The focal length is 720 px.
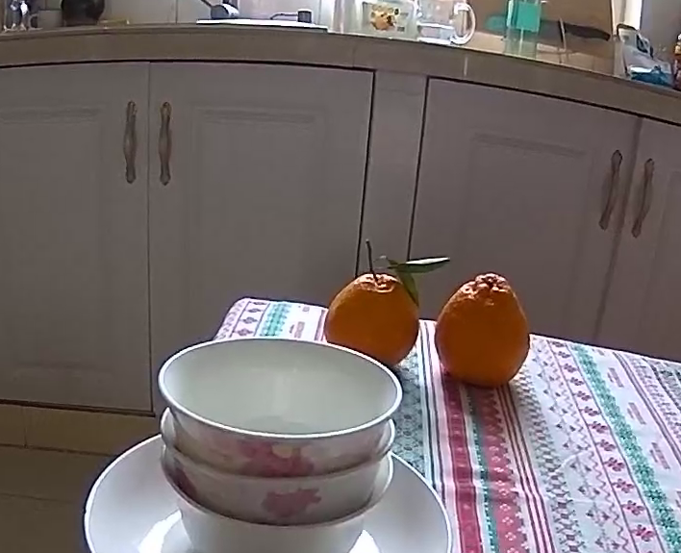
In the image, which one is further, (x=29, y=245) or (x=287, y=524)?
(x=29, y=245)

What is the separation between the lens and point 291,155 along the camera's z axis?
1.214m

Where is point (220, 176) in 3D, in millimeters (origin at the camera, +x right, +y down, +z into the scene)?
(-202, -176, 1224)

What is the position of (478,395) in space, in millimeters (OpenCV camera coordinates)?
(117, 98, 593)

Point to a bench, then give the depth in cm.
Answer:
[617,476], 49.6 cm

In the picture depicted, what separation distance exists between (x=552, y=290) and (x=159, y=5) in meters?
1.082

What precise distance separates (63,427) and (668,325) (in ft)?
4.055

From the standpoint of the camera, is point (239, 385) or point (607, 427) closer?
point (239, 385)

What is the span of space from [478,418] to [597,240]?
81.3 cm

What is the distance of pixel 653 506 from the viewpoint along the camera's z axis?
460 millimetres

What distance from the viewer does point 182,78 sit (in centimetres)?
116.7

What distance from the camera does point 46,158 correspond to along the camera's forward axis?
120.5 cm

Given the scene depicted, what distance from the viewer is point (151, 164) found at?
1215 millimetres

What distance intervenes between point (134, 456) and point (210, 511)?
100 mm

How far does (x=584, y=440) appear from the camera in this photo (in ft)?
1.769

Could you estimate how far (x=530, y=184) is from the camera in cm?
122.8

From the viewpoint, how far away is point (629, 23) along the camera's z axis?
1.625 m
